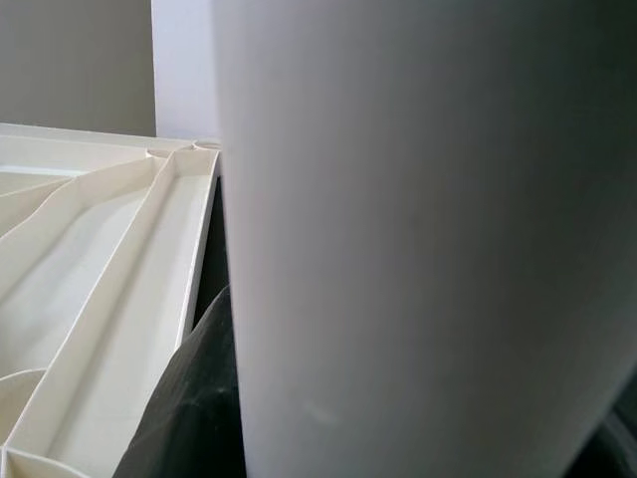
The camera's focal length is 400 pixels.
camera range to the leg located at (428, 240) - 5.0 cm
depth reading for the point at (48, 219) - 31.4 cm
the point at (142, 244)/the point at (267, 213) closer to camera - the point at (267, 213)
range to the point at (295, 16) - 4.5 cm
